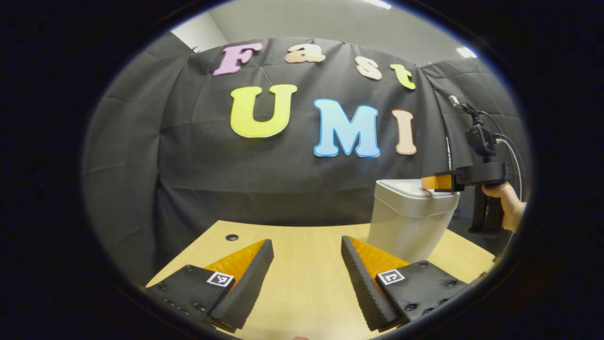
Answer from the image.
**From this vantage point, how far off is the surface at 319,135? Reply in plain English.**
From the viewpoint of this photo, the surface at 319,135 is 70 cm away.

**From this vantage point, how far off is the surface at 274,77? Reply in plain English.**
From the viewpoint of this photo, the surface at 274,77 is 66 cm away.

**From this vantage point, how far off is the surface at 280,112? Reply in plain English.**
From the viewpoint of this photo, the surface at 280,112 is 67 cm away.

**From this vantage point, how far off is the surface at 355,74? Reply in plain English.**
From the viewpoint of this photo, the surface at 355,74 is 69 cm away.

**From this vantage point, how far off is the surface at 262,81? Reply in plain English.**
From the viewpoint of this photo, the surface at 262,81 is 65 cm away.

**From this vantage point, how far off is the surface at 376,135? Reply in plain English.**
From the viewpoint of this photo, the surface at 376,135 is 73 cm away.

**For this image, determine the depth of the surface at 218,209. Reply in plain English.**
From the viewpoint of this photo, the surface at 218,209 is 68 cm away.

